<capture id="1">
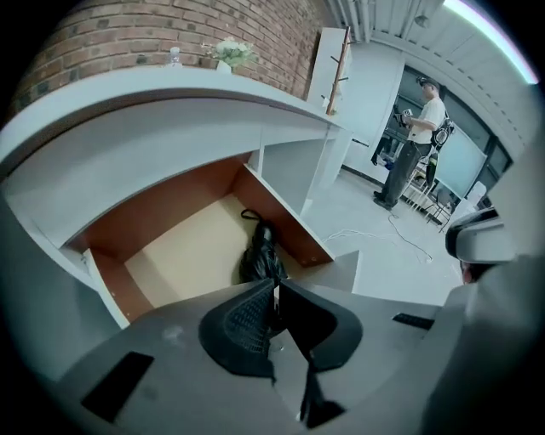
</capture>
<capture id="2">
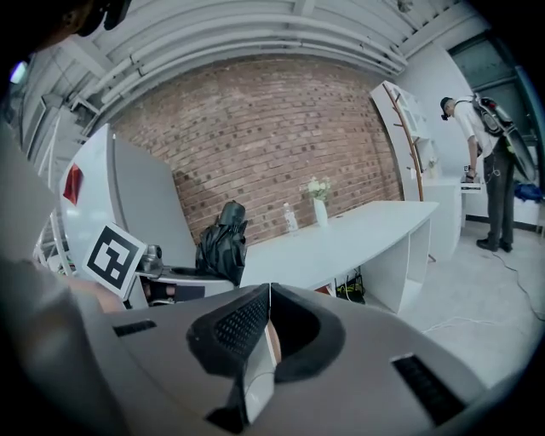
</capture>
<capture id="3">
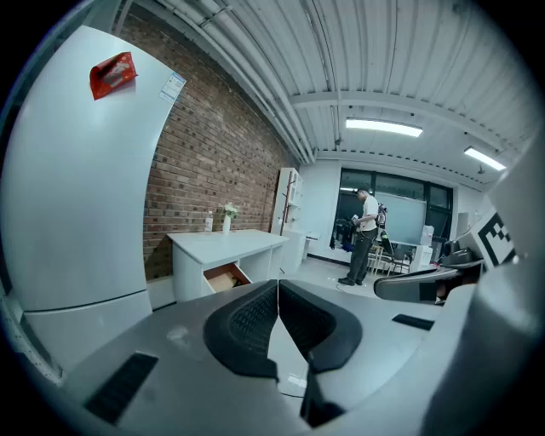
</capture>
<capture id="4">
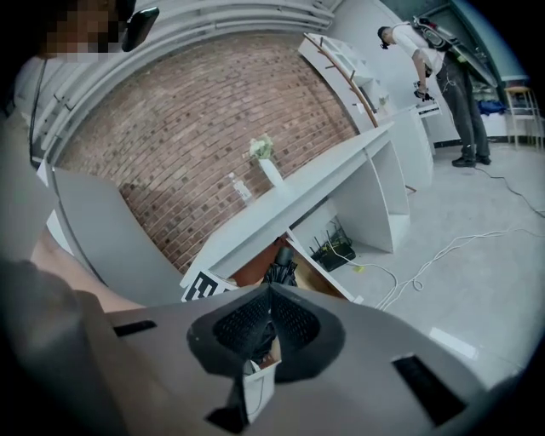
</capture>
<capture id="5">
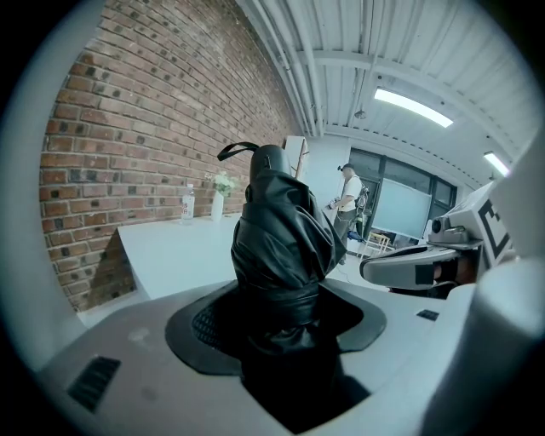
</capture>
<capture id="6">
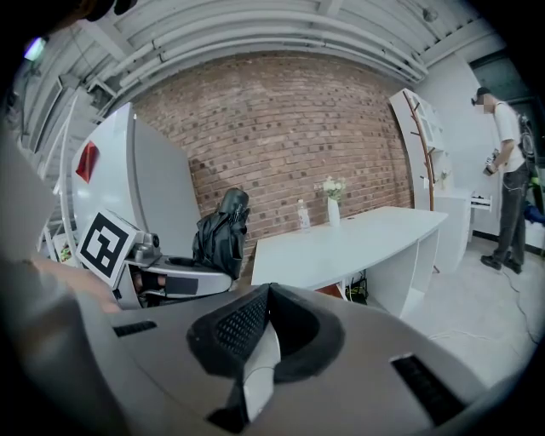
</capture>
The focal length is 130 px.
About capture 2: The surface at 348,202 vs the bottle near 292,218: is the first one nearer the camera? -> no
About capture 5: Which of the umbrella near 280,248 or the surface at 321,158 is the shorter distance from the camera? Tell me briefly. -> The umbrella near 280,248 is closer.
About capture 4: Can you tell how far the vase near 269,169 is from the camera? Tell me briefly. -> Maybe 748mm.
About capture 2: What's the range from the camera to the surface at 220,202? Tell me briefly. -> Roughly 856mm.
